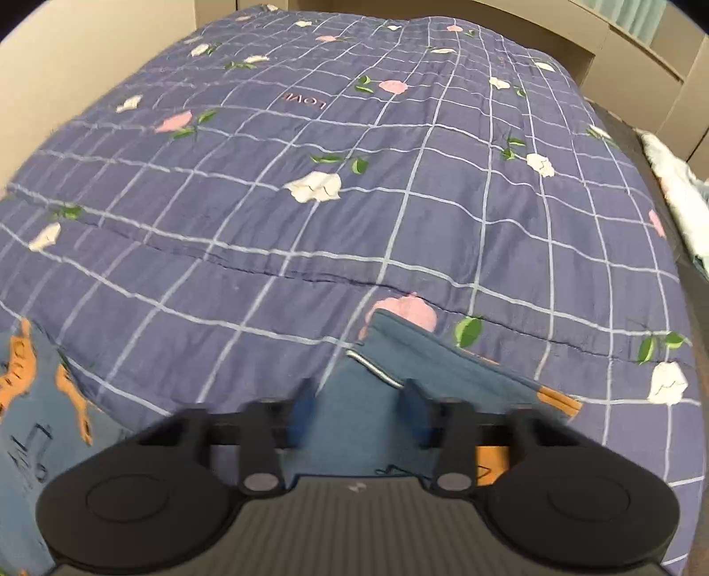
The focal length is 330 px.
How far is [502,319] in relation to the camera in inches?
8.11

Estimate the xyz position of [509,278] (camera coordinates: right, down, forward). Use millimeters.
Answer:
(110, -21, 223)

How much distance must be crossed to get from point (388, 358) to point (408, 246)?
86 millimetres

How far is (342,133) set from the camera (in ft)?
1.028

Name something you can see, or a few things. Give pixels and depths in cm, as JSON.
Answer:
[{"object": "bed cover", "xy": [310, 222], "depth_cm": 24.0}]

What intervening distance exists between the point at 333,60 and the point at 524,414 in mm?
578

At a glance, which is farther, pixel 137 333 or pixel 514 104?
pixel 514 104

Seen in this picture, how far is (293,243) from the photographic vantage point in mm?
231

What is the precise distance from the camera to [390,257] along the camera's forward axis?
0.216 meters

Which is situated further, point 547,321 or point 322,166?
point 322,166

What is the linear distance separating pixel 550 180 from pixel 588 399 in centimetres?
23.9

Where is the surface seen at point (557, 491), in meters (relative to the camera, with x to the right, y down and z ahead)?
(0.038, 0.035, 0.047)

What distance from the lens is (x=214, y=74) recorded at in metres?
0.392

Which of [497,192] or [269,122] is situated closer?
[497,192]

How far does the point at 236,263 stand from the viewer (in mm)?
223

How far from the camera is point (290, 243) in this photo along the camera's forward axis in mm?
230

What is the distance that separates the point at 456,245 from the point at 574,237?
13.5 cm

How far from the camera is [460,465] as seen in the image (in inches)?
2.42
